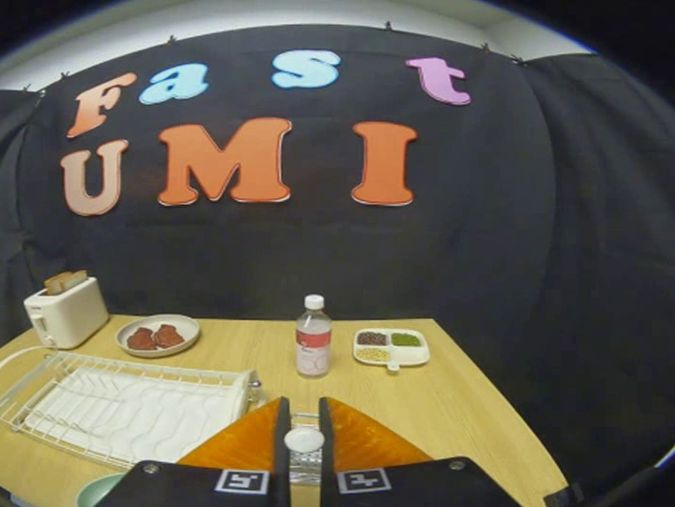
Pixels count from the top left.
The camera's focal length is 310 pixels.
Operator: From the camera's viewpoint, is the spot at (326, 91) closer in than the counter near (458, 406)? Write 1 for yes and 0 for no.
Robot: 0
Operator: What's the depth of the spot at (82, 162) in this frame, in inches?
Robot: 24.4 in.
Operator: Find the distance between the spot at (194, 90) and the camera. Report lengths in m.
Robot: Around 0.620 m.
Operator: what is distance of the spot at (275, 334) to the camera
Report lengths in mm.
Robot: Depth: 666 mm.
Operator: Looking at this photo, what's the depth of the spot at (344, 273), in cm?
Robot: 75.2 cm, roughly.
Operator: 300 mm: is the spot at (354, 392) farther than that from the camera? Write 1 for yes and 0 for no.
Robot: 1
